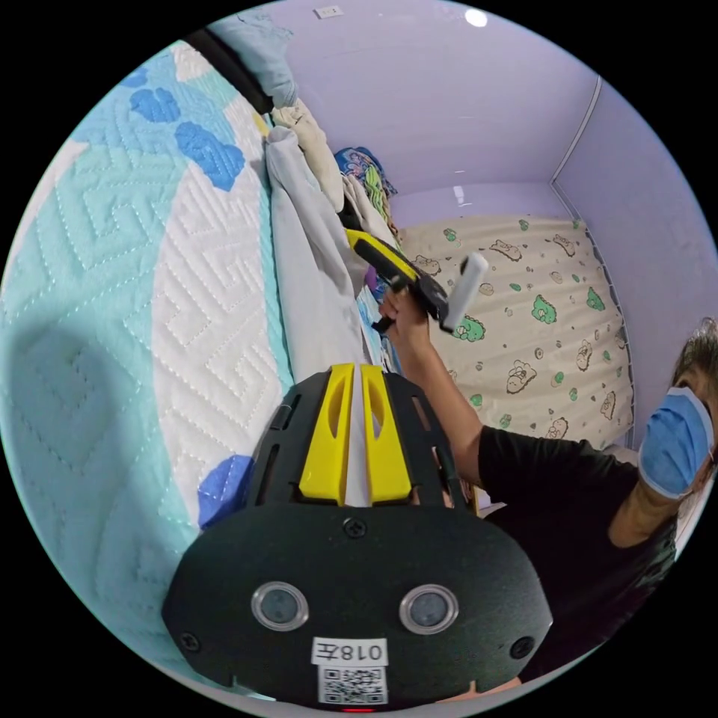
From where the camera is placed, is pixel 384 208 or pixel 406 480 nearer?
pixel 406 480

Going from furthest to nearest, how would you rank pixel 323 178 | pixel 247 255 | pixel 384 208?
pixel 384 208, pixel 323 178, pixel 247 255

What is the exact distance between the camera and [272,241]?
175 mm

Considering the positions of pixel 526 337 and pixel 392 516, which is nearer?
pixel 392 516

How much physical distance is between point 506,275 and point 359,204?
3.938ft

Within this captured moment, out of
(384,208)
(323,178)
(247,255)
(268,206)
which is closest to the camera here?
(247,255)

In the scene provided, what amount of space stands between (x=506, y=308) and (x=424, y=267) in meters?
0.65

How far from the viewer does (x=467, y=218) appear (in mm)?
1287

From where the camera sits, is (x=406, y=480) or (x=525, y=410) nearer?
(x=406, y=480)

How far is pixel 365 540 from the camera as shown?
0.04 metres

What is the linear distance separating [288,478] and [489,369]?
4.850ft

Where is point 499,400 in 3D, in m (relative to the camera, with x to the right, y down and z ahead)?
(0.926, 0.229, 1.238)

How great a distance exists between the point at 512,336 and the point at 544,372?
0.35 m

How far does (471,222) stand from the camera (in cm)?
127.9

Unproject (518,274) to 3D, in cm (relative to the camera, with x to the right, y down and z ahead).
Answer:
(112.5, -65.9, 118.2)

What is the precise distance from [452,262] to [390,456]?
158.9 centimetres

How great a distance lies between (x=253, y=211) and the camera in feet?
0.47

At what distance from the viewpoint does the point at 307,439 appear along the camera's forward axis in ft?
0.26

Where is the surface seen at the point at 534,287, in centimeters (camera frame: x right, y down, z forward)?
(123.7, -56.3, 115.0)

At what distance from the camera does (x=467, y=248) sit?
1290mm

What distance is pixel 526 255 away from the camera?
1.16 metres

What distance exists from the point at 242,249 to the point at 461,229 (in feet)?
5.65

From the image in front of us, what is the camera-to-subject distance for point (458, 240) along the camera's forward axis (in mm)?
1303
